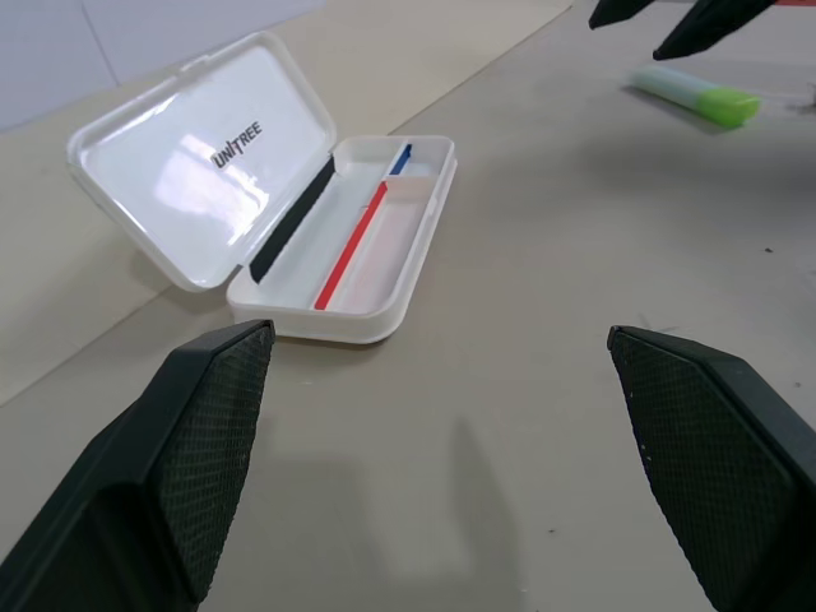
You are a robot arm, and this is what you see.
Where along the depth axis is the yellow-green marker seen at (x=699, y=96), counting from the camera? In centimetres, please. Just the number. 39.2
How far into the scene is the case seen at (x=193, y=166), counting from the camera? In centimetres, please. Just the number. 26.1
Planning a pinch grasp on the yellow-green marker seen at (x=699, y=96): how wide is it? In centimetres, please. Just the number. 2.6
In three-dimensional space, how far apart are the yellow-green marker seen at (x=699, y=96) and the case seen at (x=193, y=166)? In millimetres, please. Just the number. 378
